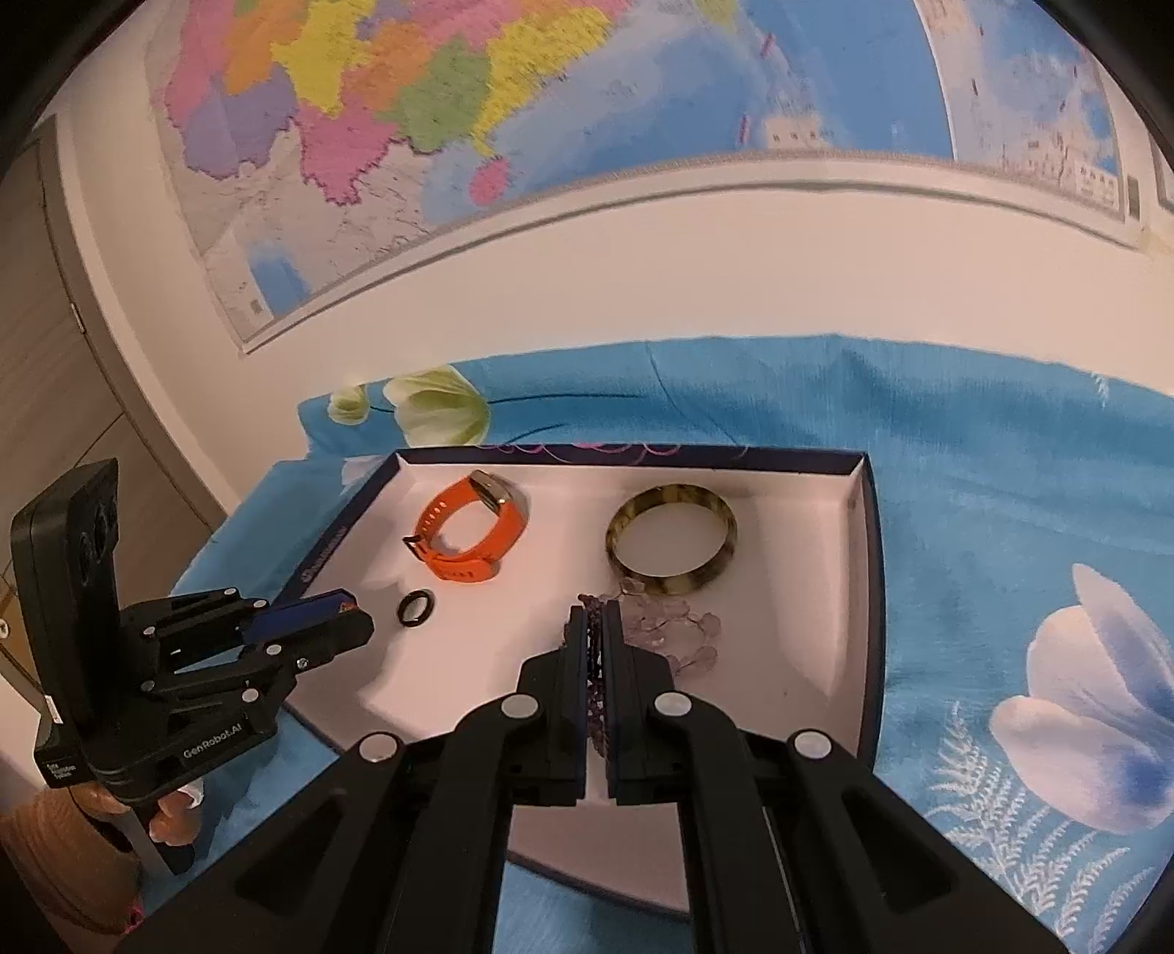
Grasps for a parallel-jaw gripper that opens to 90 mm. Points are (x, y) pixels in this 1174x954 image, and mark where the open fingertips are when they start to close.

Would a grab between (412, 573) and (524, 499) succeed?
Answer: Yes

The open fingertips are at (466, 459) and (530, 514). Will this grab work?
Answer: No

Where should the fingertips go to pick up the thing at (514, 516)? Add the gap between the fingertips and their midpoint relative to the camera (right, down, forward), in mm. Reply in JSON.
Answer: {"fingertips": [[406, 575], [524, 492]], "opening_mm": 83, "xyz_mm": [-70, 15, 247]}

